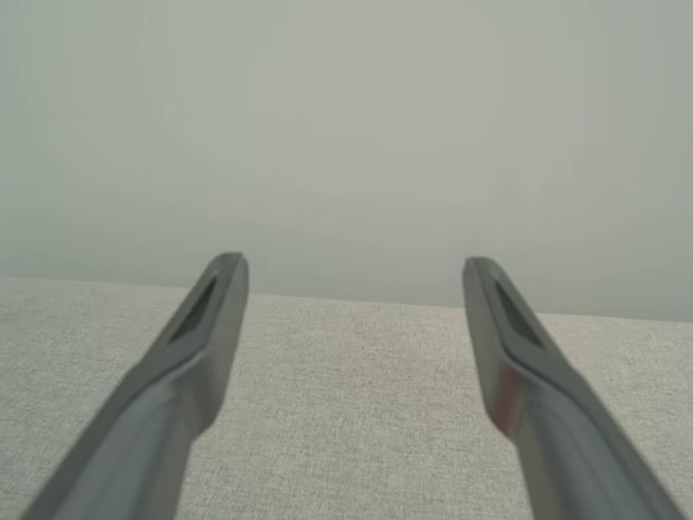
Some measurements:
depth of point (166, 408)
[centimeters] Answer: about 7.6cm
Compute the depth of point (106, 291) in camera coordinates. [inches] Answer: about 19.4in
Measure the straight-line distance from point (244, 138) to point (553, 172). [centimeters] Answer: about 34.9cm
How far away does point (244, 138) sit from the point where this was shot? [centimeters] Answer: about 63.3cm
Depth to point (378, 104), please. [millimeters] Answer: about 582mm
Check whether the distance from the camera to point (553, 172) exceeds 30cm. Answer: yes
